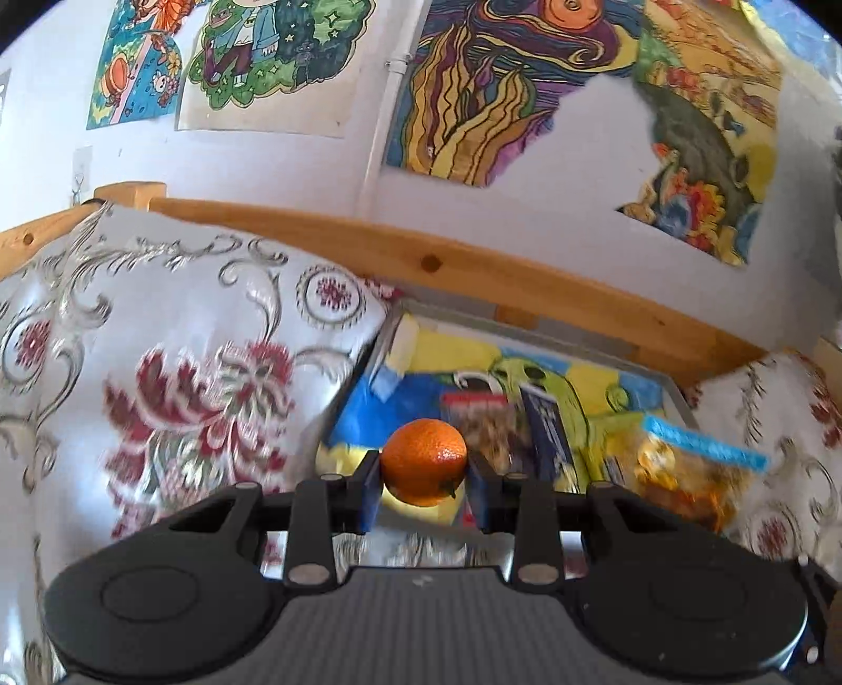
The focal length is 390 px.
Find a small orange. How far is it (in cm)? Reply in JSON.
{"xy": [425, 461], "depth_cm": 13.6}
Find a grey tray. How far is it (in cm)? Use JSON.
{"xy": [530, 336], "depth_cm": 43.2}
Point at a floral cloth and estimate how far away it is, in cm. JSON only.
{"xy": [157, 370], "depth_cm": 22.8}
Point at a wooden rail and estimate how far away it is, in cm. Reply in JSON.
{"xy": [527, 278], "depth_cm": 40.8}
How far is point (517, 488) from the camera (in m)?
0.103
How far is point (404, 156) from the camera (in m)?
0.415
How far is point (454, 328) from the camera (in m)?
0.433
